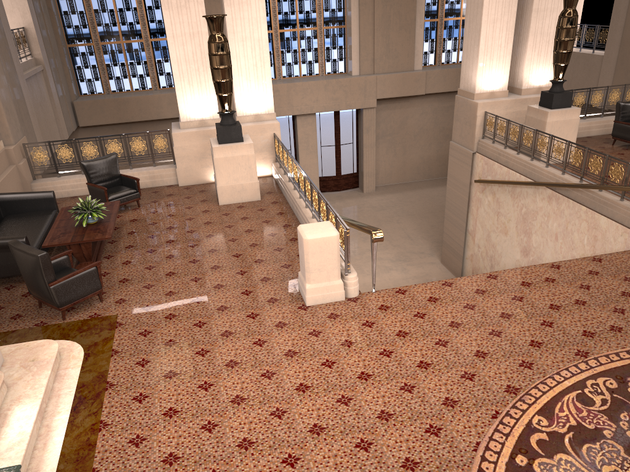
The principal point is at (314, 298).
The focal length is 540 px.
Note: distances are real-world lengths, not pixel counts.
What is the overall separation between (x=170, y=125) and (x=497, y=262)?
10726 millimetres

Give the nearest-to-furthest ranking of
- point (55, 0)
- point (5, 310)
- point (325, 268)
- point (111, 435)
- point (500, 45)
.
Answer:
point (111, 435) < point (325, 268) < point (5, 310) < point (500, 45) < point (55, 0)

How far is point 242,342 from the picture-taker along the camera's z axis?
543 cm

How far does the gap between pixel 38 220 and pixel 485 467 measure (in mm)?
6692

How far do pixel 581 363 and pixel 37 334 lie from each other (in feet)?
17.7

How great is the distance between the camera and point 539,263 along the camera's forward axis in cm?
951

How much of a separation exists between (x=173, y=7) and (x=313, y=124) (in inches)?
328

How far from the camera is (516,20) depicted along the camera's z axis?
10.8 metres

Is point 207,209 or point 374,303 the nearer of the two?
point 374,303

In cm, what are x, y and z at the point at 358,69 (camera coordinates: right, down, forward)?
(133, -702, 1664)

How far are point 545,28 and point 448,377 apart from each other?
8873 millimetres

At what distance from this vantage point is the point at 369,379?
4.81 metres

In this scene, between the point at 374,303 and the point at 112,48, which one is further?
the point at 112,48

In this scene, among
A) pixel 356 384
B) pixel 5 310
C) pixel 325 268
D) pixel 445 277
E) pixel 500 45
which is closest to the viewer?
pixel 356 384

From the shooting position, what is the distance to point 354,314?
5.78 m

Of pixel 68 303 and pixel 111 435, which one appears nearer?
pixel 111 435

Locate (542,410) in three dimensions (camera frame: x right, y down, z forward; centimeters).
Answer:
(183, 91, 437)

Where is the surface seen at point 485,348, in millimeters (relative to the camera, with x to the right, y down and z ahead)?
(1618, 474, 5136)

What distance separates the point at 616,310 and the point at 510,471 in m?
2.70

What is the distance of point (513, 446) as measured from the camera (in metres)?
4.05

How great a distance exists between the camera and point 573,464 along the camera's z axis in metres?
3.87

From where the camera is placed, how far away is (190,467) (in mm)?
4017

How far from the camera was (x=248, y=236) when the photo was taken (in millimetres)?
7802
